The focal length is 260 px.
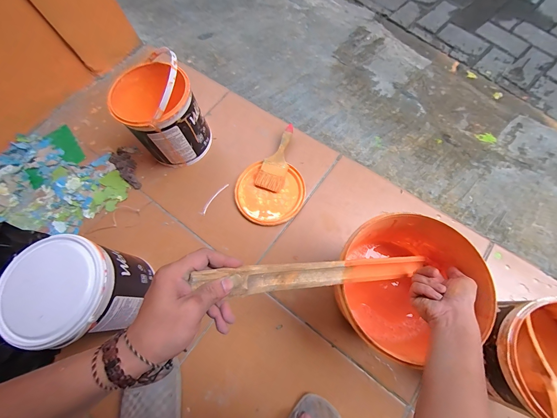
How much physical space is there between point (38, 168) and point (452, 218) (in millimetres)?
1106

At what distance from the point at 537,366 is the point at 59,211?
1031 mm

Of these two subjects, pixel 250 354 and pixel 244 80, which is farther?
pixel 244 80

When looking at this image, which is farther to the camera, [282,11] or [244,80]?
[282,11]

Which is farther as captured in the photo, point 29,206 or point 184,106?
point 29,206

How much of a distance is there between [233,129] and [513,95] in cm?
111.9

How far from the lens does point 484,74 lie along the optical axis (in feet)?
3.464

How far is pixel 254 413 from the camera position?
0.502 m

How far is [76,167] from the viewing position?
28.51 inches

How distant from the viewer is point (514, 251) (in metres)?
0.579

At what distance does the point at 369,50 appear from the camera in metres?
1.006

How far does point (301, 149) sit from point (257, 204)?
196mm

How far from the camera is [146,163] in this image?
0.716 meters

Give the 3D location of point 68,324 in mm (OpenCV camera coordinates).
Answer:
(-327, 180, 404)

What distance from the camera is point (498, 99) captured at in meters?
1.018

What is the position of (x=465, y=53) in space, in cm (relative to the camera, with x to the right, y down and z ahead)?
(79.6, -66.3, 110.2)

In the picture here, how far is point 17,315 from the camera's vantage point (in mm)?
417

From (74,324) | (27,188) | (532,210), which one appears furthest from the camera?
(27,188)

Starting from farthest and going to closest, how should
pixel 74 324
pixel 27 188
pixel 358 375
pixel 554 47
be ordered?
1. pixel 554 47
2. pixel 27 188
3. pixel 358 375
4. pixel 74 324

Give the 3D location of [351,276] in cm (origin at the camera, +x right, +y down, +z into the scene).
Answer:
(10.9, 10.1, 38.6)

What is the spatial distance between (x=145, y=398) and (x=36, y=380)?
354mm

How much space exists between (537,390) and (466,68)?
1177 millimetres

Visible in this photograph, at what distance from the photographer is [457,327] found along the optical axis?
0.336 meters
